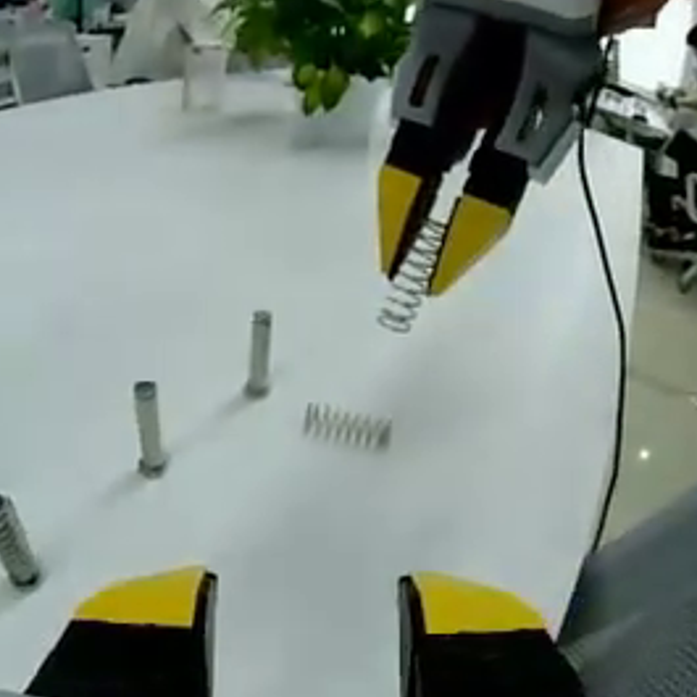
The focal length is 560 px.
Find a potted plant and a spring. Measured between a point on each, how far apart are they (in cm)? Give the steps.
Potted plant: pixel (316, 14), depth ≈ 75.1 cm
Spring: pixel (411, 285), depth ≈ 24.3 cm
Difference in the image plane ≈ 45.0 cm
Depth difference = 75.1 - 24.3 = 50.8 cm
Distance = sqrt(difference in the image plane^2 + depth difference^2) = sqrt(45.0^2 + 50.8^2) = 67.9 cm
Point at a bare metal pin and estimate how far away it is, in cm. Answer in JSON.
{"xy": [153, 461], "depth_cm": 28.1}
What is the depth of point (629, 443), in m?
1.56
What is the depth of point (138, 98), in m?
1.13
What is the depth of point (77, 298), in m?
0.42
